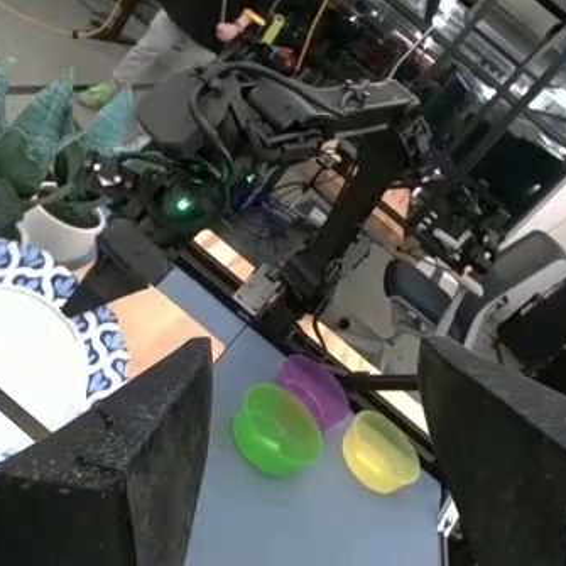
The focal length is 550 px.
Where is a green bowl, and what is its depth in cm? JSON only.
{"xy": [274, 428], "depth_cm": 68.8}
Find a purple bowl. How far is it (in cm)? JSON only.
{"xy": [304, 379], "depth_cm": 82.2}
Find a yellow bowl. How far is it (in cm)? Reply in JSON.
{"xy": [375, 446], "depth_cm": 79.7}
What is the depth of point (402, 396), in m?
1.025
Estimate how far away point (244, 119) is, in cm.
44.1
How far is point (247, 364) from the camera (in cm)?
81.3
